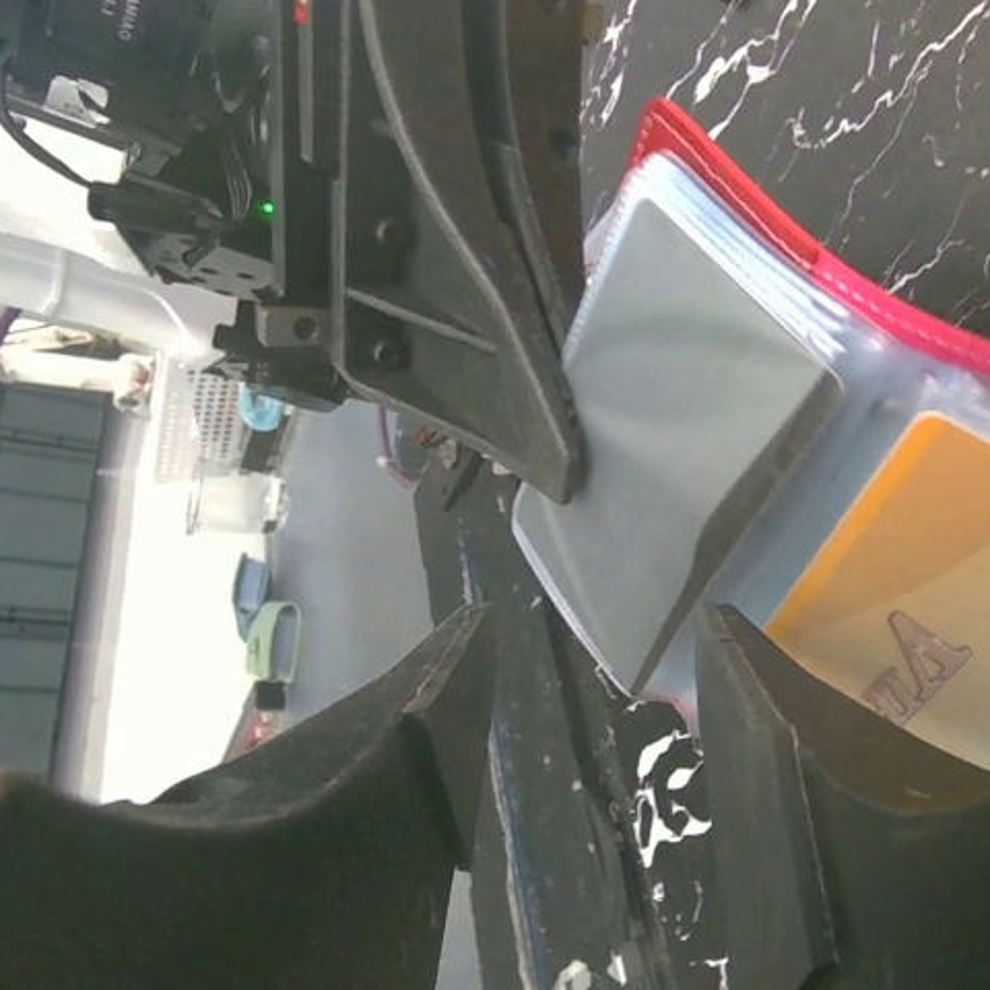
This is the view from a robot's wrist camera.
If the camera wanted to lean toward the glossy yellow card located at (988, 597), which way would it lean, right or left? right
For 'the gripper does not have the glossy yellow card located at (988, 597) on its ___ side' to be accurate in the camera view, which word goes in the blank, left or right? left
